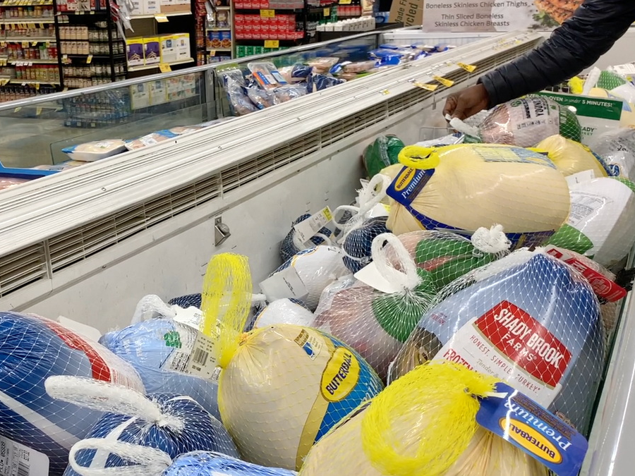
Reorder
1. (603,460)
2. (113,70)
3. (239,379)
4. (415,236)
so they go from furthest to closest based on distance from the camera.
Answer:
(113,70), (415,236), (239,379), (603,460)

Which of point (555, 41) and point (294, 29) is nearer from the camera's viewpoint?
point (555, 41)

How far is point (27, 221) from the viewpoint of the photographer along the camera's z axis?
1.19 m

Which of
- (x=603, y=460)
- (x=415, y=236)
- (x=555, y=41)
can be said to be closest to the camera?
(x=603, y=460)

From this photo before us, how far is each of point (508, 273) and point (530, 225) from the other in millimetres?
400

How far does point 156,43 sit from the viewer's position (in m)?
7.01

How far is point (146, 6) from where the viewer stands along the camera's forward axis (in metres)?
6.82

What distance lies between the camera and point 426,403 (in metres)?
0.69

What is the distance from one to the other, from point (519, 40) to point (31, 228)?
431 centimetres

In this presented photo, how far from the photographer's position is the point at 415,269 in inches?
52.1

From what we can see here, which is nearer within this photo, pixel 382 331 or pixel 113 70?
pixel 382 331

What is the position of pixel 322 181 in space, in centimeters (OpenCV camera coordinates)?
(2, -20, 228)

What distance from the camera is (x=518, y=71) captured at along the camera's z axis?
2.55 meters

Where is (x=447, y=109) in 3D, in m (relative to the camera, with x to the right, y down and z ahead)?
(0.56, -0.55, 2.71)

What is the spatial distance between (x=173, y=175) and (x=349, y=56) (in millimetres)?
3368

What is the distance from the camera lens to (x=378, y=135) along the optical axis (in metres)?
2.65

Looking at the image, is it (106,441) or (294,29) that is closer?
(106,441)

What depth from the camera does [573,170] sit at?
85.0 inches

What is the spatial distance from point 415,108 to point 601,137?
33.0 inches

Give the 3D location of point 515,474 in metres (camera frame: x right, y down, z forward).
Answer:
(0.22, 0.26, 0.70)

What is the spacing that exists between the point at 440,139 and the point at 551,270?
179cm

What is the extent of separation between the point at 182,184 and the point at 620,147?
78.6 inches

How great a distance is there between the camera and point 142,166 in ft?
5.13
